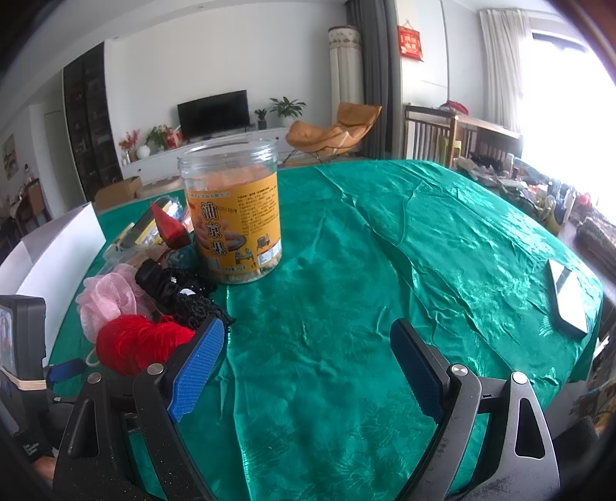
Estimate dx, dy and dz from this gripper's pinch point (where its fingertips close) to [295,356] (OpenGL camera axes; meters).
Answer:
(-0.009, -0.054, -0.071)

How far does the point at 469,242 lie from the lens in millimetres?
322

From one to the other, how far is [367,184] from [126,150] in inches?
129.73

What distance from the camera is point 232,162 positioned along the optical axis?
205 millimetres

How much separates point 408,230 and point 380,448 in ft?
1.03

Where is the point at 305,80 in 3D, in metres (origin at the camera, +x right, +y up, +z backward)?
(0.015, 2.197, -2.405)

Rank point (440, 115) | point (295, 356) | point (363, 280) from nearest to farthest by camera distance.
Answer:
point (295, 356), point (363, 280), point (440, 115)

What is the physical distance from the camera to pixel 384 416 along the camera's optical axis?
147mm

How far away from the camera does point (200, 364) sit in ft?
0.27

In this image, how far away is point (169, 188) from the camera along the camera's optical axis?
2.30 m

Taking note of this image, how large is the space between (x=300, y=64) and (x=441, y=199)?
9.557 ft

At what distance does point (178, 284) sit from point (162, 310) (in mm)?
34

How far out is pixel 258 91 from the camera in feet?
7.83

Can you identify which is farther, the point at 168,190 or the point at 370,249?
the point at 168,190

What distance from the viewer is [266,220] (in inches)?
10.09

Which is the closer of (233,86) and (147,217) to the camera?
(147,217)

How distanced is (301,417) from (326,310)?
114mm

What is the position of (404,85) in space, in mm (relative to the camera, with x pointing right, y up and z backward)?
(1068, 1808, -1883)

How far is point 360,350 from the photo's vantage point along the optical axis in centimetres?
19.9

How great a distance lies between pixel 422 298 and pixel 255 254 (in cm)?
19.5

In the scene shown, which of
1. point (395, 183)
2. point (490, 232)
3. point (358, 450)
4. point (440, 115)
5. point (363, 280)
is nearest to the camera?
point (358, 450)

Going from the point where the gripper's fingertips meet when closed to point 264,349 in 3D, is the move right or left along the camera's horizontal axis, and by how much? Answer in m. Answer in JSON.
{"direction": "left", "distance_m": 0.038}

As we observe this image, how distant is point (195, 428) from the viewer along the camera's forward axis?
140 millimetres

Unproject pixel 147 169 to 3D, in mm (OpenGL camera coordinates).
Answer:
(-2002, 1102, -2415)

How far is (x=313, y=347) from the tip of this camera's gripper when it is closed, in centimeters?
9.2

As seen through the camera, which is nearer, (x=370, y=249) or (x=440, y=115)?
(x=370, y=249)

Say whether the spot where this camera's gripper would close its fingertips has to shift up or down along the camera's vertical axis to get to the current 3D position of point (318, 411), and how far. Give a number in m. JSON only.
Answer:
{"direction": "down", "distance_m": 0.085}
